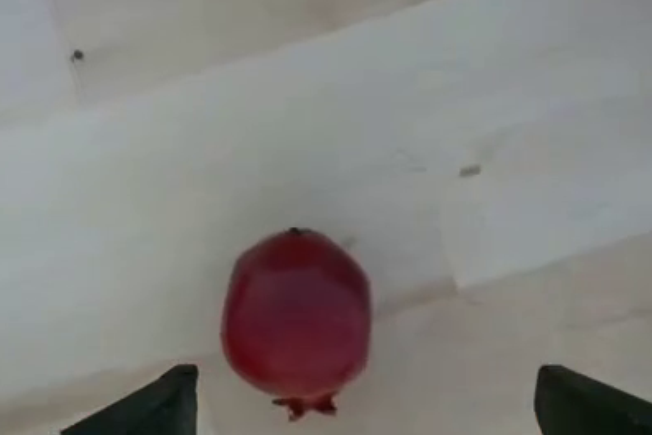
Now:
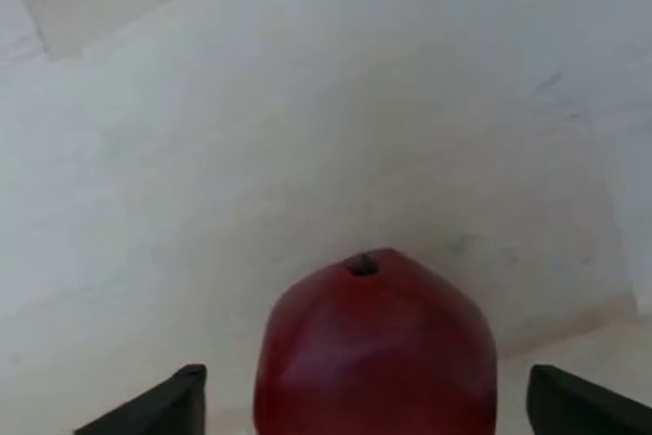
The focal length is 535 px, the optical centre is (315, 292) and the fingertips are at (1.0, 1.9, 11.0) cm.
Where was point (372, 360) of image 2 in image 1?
[302, 285]
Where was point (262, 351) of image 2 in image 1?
[230, 282]
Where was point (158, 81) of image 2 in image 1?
[154, 128]
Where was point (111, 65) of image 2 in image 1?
[123, 114]
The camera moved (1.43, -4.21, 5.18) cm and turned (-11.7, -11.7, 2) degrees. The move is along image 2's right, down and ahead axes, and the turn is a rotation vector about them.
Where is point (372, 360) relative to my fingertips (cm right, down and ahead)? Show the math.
In image 1: (302, 285)
Lens distortion: small
Corrected for the turn = (302, 285) rotated by (11.7, 11.7, -2) degrees = (411, 171)
Parallax in y = 171 - 360 = -189 px
Pixels from centre = 171 - 292 = -121 px
Depth = (focal length * move down - pixels from centre * move ahead) / parallax = (535 * (-4.21) - (-121) * 5.18) / (-189) = (-2252.35 - (-626.78)) / (-189) = -1625.57 / (-189) = 8.6 cm
Right of the camera = (x - centre x) * depth / focal length = (372 - 315) * 8.6 / 535 = 0.9 cm
Down from the camera = (y - centre y) * depth / focal length = (360 - 292) * 8.6 / 535 = 1.1 cm
Offset = (right, down, depth) - fingertips = (0.9, 1.1, 8.6) - (1.0, 1.9, 11.0) = (-0.1, -0.8, -2.4) cm
Between the fingers? maybe
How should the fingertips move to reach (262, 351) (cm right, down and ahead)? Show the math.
In image 1: (230, 282)
Lens distortion: small
Corrected for the turn = (230, 282) rotated by (11.7, 11.7, -2) degrees = (337, 172)
Parallax in y = 172 - 351 = -179 px
Pixels from centre = 172 - 292 = -120 px
Depth = (focal length * move down - pixels from centre * move ahead) / parallax = (535 * (-4.21) - (-120) * 5.18) / (-179) = (-2252.35 - (-621.6)) / (-179) = -1630.75 / (-179) = 9.1 cm
Right of the camera = (x - centre x) * depth / focal length = (262 - 315) * 9.1 / 535 = -0.9 cm
Down from the camera = (y - centre y) * depth / focal length = (351 - 292) * 9.1 / 535 = 1.0 cm
Offset = (right, down, depth) - fingertips = (-0.9, 1.0, 9.1) - (1.0, 1.9, 11.0) = (-1.9, -0.9, -1.9) cm
Between the fingers? maybe
